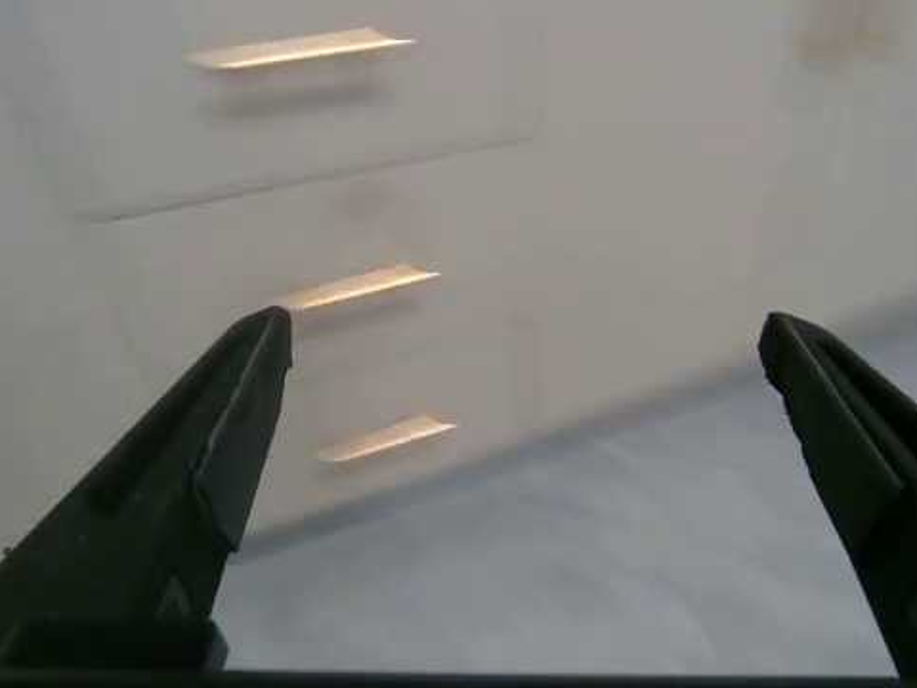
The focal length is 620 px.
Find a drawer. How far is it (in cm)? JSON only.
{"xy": [163, 132], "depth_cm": 48.8}
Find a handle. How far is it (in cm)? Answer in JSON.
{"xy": [302, 48], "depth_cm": 49.1}
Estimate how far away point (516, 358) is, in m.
0.77
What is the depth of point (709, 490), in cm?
92.5
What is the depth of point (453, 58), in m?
0.54
